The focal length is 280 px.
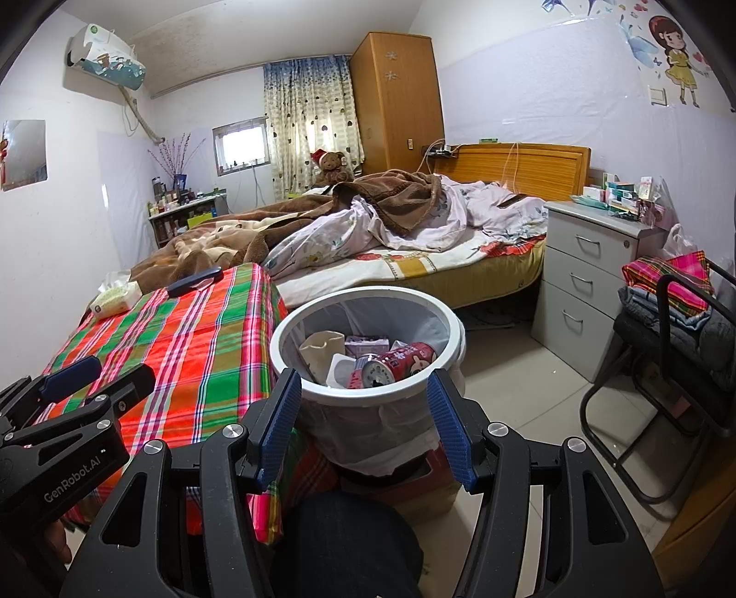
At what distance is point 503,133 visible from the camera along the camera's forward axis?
1366mm

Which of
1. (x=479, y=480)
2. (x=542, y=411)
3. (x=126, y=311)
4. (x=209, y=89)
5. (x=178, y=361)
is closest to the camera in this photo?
(x=479, y=480)

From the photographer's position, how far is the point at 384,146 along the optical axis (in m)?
2.006

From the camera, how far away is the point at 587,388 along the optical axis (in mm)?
731

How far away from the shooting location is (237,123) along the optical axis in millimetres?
2218

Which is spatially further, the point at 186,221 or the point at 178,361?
the point at 186,221

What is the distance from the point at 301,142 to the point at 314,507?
9.518 ft

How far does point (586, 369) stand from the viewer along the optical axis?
76.4cm

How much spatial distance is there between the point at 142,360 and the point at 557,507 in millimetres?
494

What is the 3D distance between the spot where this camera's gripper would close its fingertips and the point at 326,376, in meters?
0.289

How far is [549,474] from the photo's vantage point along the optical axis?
0.060m

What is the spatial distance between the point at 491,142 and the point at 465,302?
1317mm

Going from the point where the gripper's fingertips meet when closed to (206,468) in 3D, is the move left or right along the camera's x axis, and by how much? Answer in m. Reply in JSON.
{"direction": "left", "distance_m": 0.042}

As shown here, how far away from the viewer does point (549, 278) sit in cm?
88.4

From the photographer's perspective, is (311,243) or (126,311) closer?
(126,311)

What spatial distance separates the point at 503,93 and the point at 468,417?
1.940 metres

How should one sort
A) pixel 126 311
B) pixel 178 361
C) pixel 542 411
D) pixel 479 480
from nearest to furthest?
1. pixel 479 480
2. pixel 178 361
3. pixel 126 311
4. pixel 542 411

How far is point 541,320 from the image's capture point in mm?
968

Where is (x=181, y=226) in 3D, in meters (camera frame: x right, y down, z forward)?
(-1.706, -0.750, 2.244)

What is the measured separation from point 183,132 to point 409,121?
221.3 cm

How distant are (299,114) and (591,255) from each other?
271.4 centimetres

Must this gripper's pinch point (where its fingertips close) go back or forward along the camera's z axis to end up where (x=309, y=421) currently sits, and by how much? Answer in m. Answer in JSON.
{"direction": "forward", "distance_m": 0.162}

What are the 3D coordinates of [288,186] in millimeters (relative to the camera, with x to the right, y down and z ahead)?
(-718, -1176, 2578)

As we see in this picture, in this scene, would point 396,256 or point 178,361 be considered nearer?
point 178,361

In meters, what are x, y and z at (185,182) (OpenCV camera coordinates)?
(-1.787, -1.248, 2.295)

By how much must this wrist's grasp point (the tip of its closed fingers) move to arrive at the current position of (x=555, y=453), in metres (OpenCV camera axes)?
(0.060, 0.010, -0.065)

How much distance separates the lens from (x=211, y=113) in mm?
2074
